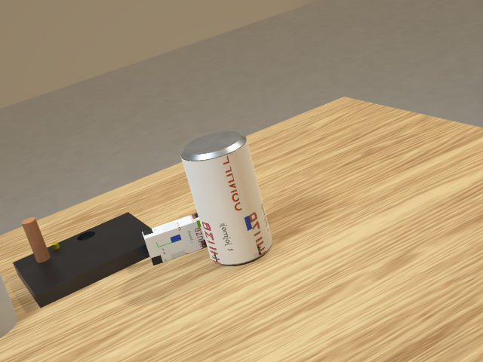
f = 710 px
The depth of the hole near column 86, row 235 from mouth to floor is 6 mm.
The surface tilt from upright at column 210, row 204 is 0 degrees.
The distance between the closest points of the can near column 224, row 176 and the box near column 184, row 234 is 4 mm.
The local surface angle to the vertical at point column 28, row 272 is 90 degrees.
